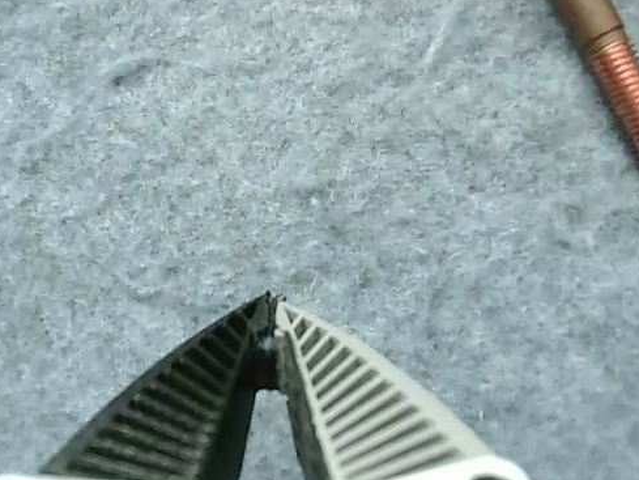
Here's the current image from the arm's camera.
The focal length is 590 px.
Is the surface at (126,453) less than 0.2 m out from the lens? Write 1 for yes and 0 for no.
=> 1
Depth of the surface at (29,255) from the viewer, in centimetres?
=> 16.7 cm.
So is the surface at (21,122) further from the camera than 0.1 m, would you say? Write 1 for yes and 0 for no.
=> 1
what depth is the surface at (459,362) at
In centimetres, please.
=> 13.5 cm.
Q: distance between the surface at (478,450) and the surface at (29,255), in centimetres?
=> 13.6 cm.
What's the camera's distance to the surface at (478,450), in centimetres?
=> 8.4 cm.
